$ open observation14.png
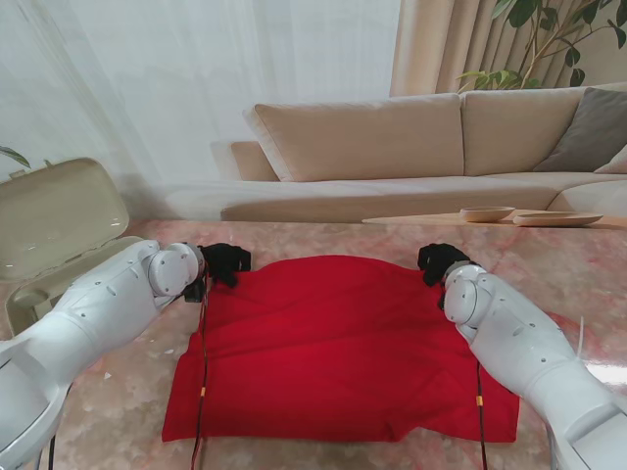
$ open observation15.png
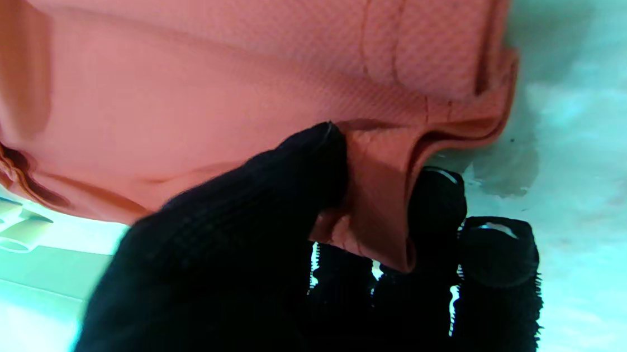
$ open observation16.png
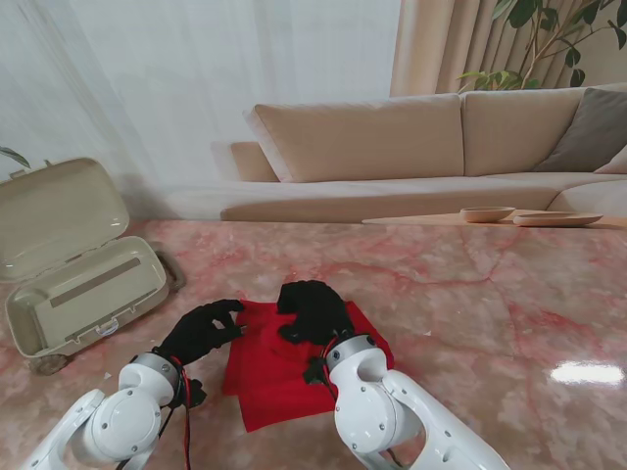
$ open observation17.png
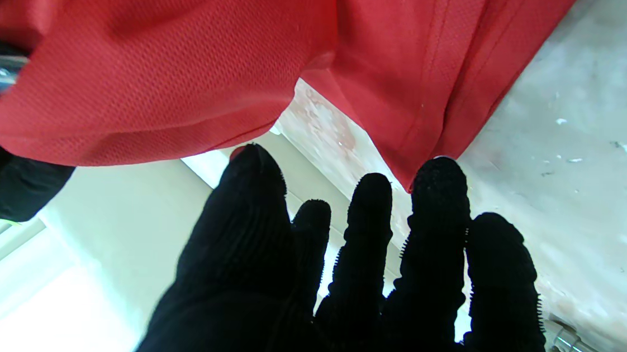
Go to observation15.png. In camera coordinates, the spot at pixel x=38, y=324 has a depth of 14 inches.
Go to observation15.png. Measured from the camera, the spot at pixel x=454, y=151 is 4 inches away.
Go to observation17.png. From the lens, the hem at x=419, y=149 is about 8 inches away.
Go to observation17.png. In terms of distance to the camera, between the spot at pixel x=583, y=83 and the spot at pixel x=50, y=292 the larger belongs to the spot at pixel x=50, y=292.
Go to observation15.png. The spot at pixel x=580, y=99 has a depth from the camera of 3 inches.
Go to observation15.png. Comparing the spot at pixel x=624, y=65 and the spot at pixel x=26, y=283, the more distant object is the spot at pixel x=26, y=283.
